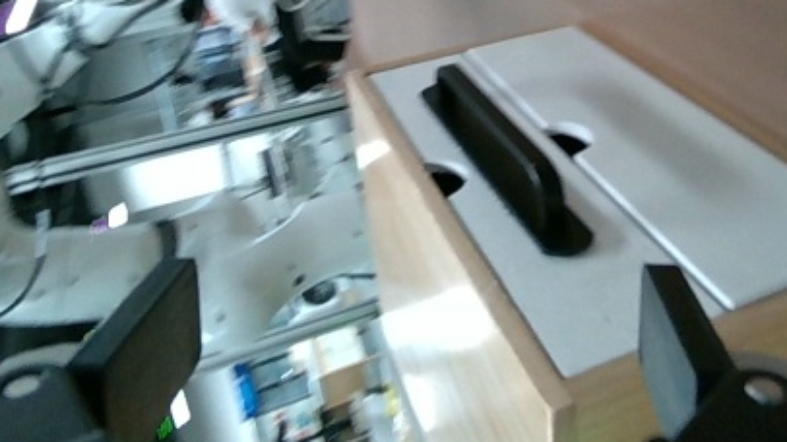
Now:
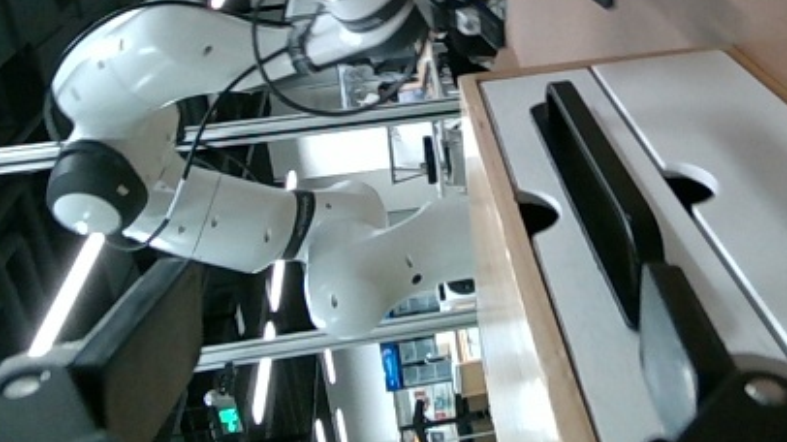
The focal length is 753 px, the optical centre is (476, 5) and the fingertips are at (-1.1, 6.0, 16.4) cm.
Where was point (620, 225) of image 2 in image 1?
[527, 175]
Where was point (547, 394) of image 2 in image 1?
[488, 314]
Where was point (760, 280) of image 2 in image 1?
[639, 203]
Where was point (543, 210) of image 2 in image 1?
[450, 176]
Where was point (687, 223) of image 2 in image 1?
[573, 169]
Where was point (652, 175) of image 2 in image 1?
[539, 134]
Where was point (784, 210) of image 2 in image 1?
[647, 148]
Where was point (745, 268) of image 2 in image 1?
[626, 197]
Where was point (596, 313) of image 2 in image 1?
[515, 247]
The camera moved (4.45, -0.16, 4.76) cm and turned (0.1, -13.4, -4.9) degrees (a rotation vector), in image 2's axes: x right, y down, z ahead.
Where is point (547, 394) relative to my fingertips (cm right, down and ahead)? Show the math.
Match in image 1: (488, 314)
Lens distortion: small
With the camera's turn undone = (488, 314) rotated by (-0.1, 13.4, 4.9) degrees = (640, 332)
Shift in x = 640 - 547 = 93 px
Pixels from centre = 640 - 476 = 164 px
Depth = (focal length × move right - pixels from centre × move ahead) / shift = (753 × 4.45 - 164 × 4.76) / 93 = (3350.85 - 780.64) / 93 = 2570.21 / 93 = 27.6 cm
Right of the camera = (x - centre x) × depth / focal length = (547 - 476) × 27.6 / 753 = 2.6 cm
Down from the camera = (y - centre y) × depth / focal length = (394 - 5) × 27.6 / 753 = 14.3 cm
Offset = (right, down, depth) - fingertips = (2.6, 14.3, 27.6) - (-1.1, 6.0, 16.4) = (3.7, 8.3, 11.2) cm
Would the fingertips close on that exact spot? no
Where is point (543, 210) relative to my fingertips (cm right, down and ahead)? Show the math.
Match in image 1: (450, 176)
Lens distortion: small
With the camera's turn undone = (450, 176) rotated by (-0.1, 13.4, 4.9) degrees = (613, 185)
Shift in x = 613 - 543 = 70 px
Pixels from centre = 613 - 476 = 137 px
Depth = (focal length × move right - pixels from centre × move ahead) / shift = (753 × 4.45 - 137 × 4.76) / 70 = (3350.85 - 652.12) / 70 = 2698.73 / 70 = 38.6 cm
Right of the camera = (x - centre x) × depth / focal length = (543 - 476) × 38.6 / 753 = 3.4 cm
Down from the camera = (y - centre y) × depth / focal length = (210 - 5) × 38.6 / 753 = 10.5 cm
Offset = (right, down, depth) - fingertips = (3.4, 10.5, 38.6) - (-1.1, 6.0, 16.4) = (4.5, 4.5, 22.2) cm
Would the fingertips close on that exact spot? no
